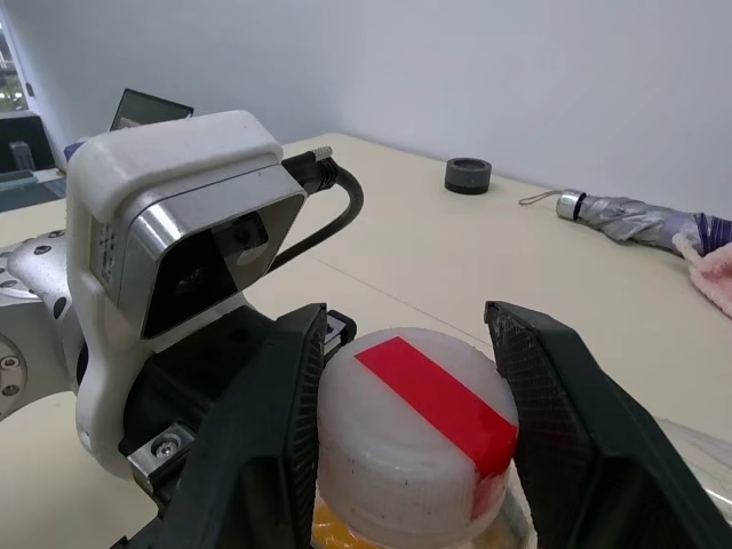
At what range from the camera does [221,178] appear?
0.10 metres

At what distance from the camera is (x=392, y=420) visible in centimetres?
7.9

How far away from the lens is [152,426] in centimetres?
13.1

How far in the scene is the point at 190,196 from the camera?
3.77 inches

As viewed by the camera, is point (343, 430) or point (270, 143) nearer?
point (343, 430)

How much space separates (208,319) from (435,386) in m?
0.09

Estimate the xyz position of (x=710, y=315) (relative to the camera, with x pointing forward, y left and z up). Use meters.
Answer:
(0.400, -0.311, -0.033)

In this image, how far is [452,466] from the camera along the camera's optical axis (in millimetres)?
73

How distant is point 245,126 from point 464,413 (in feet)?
0.28

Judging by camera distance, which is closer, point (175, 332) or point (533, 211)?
point (175, 332)

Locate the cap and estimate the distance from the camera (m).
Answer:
(416, 428), 0.078 m

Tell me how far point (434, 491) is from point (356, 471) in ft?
0.04

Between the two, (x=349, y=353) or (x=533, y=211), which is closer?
(x=349, y=353)

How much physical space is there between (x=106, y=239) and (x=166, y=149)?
0.02 metres

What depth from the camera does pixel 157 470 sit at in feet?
0.37

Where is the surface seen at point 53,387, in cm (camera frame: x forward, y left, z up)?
(17.6, 12.2, -4.3)

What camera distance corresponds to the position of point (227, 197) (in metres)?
0.10

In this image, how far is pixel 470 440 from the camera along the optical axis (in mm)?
76
